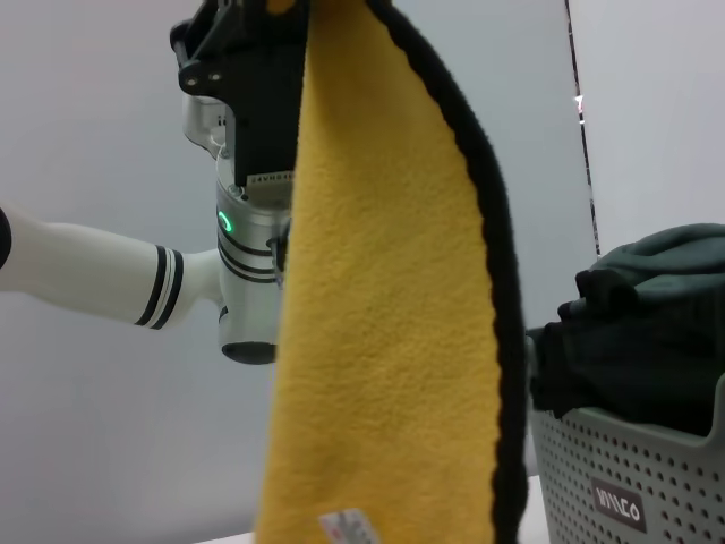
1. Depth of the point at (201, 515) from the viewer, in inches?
around 29.8 in
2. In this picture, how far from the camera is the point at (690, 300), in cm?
around 44.0 cm
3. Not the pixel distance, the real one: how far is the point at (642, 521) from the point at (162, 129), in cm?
around 60.9 cm
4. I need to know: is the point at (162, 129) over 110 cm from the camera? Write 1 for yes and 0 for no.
0
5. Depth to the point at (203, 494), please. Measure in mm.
around 758 mm
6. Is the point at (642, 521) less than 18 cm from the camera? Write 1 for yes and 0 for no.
0
